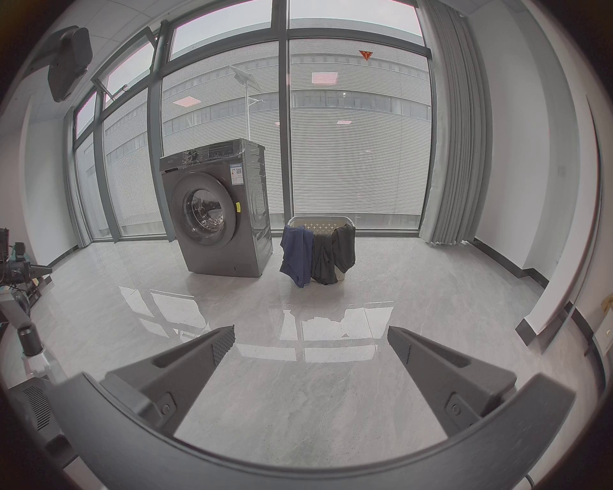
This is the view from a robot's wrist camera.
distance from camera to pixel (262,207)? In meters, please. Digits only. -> 1.080
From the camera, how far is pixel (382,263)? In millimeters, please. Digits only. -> 1204
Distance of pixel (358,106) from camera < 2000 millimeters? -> Yes
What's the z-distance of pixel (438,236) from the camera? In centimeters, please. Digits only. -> 138.4
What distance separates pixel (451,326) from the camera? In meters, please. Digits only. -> 0.618
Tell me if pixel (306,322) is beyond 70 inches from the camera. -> No
